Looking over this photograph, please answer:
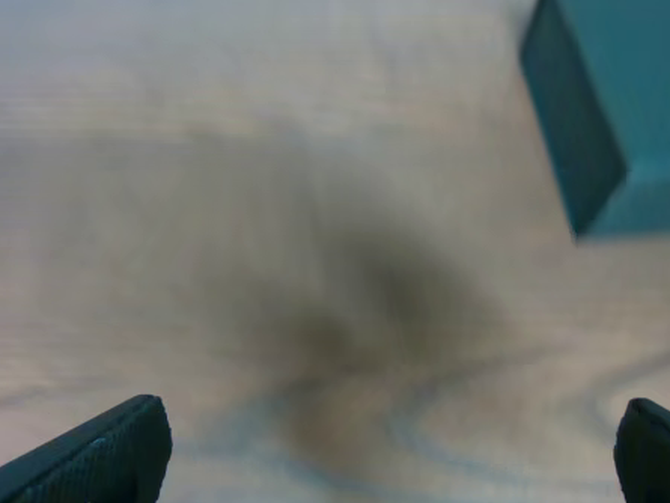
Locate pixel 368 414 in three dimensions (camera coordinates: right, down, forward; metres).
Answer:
(0.019, 0.093, 0.277)

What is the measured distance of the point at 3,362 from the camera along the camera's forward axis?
0.304m

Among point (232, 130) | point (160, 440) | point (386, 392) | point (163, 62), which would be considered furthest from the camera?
point (163, 62)

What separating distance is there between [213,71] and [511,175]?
249 millimetres

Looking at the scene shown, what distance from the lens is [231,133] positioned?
14.70 inches

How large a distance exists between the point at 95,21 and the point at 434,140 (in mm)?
307

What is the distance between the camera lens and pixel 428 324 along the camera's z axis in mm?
298

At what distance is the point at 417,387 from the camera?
0.281 metres

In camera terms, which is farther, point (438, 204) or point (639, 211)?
point (438, 204)

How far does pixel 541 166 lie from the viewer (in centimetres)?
34.6

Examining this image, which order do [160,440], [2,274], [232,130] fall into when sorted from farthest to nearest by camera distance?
[232,130], [2,274], [160,440]

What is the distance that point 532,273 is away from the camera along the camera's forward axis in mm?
309

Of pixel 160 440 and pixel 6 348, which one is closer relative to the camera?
pixel 160 440

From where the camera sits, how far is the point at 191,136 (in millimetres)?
374

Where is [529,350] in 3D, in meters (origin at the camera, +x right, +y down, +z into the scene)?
(0.118, 0.060, 0.287)

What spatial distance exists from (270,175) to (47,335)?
16.9 centimetres

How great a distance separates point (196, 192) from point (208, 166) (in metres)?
0.023

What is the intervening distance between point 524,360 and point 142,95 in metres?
0.340

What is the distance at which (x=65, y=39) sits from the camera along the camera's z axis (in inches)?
16.79

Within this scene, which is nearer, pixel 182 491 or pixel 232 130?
pixel 182 491

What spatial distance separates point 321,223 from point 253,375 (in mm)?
108

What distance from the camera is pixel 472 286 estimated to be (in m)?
0.307

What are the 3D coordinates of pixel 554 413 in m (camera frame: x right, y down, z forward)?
(0.127, 0.093, 0.269)
